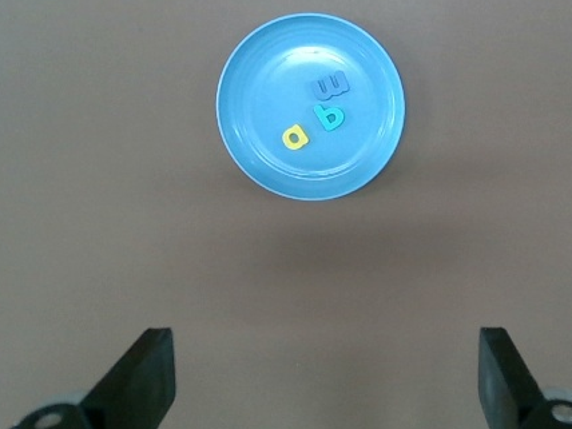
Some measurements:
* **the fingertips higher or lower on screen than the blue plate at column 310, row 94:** lower
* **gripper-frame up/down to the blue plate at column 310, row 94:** up by 8 cm
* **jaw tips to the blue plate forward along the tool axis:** 40 cm
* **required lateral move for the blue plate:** left
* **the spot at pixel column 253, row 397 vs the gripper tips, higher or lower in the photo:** lower
